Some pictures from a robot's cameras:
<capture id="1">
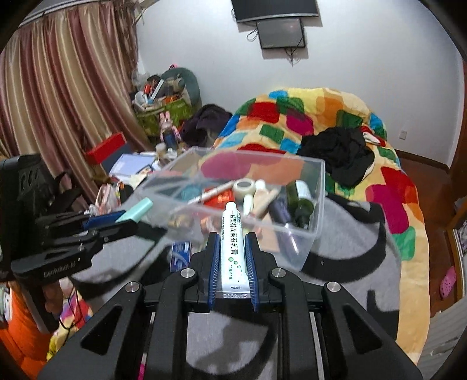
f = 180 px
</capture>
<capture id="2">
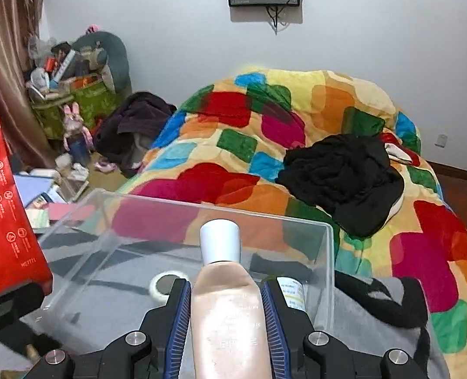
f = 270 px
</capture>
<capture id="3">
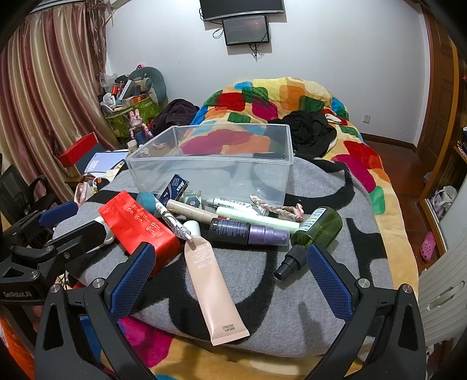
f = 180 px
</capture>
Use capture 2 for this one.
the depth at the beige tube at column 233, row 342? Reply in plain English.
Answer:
9.2 cm or so.
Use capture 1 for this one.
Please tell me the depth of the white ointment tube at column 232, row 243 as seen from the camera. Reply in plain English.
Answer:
The camera is 10.9 cm from the white ointment tube at column 232, row 243.
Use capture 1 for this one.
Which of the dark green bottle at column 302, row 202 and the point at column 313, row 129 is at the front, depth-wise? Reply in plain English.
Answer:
The dark green bottle at column 302, row 202 is closer to the camera.
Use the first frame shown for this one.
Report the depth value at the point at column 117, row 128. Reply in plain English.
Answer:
Around 155.5 cm.
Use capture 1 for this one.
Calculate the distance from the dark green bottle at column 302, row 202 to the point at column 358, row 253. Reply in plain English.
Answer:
About 11.1 cm, straight-line.
